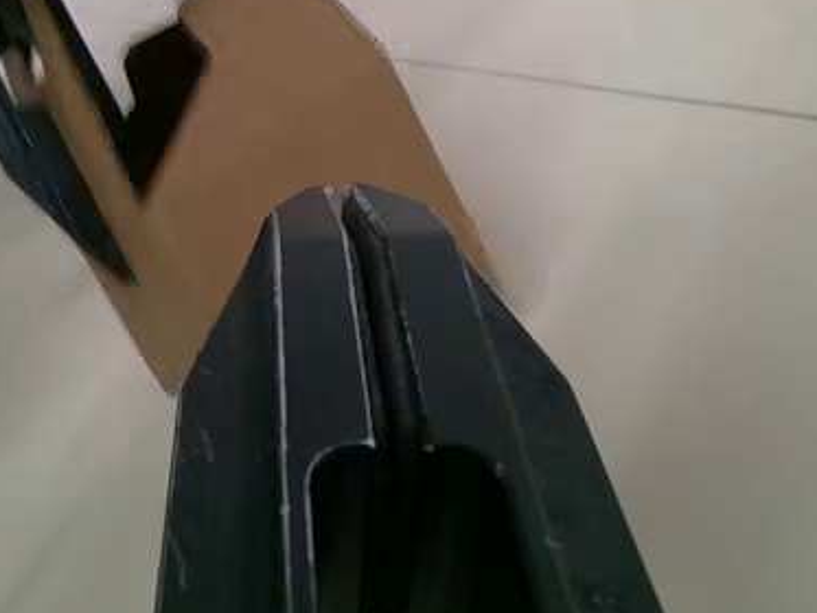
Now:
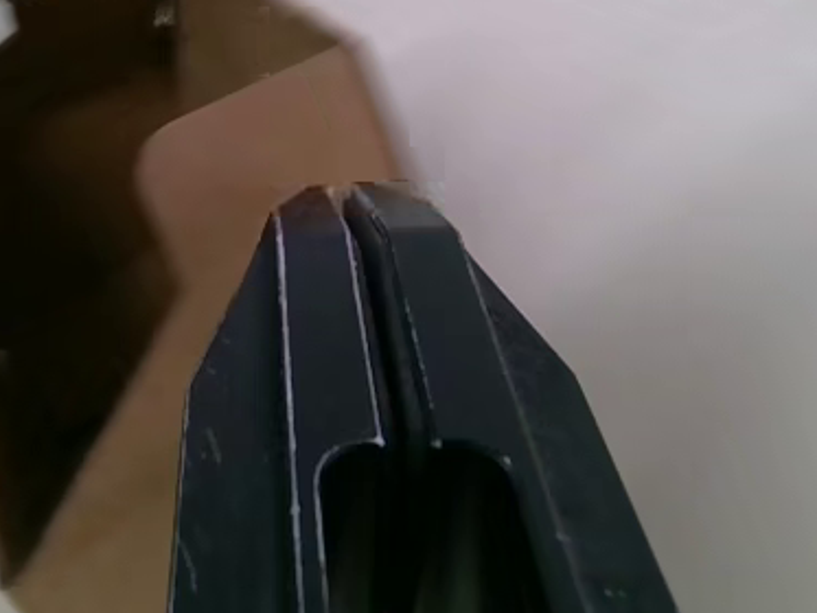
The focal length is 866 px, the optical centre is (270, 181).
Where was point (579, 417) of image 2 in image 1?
on the gripper
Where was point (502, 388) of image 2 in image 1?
on the gripper
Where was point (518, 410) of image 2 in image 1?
on the gripper
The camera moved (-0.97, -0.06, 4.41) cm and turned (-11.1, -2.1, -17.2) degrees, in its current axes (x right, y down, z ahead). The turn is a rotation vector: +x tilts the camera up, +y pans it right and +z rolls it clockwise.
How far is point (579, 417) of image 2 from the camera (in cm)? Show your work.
Same point in image 1: it moves with the camera, so can't triangulate
Estimated depth ≈ 6.3 cm
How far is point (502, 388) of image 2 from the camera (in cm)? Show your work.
Same point in image 1: it moves with the camera, so can't triangulate
Estimated depth ≈ 6.3 cm
